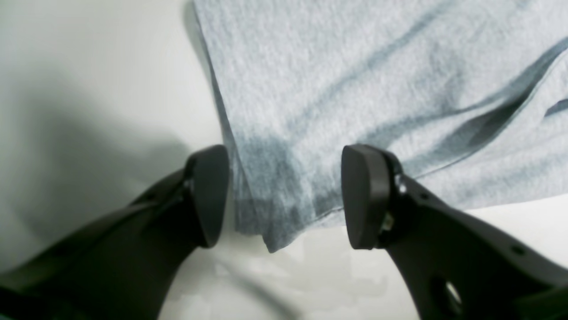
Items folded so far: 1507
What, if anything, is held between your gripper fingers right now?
Nothing clearly gripped; the fingers are open
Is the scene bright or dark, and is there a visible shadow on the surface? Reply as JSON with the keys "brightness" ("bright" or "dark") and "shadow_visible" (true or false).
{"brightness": "bright", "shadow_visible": true}
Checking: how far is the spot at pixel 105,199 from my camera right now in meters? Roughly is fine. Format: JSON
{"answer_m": 0.19}
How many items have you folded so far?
1507 items
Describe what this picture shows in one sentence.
A folded light grey-blue cloth lies on a pale surface, with your two dark gripper fingers reaching in from the bottom of the view.
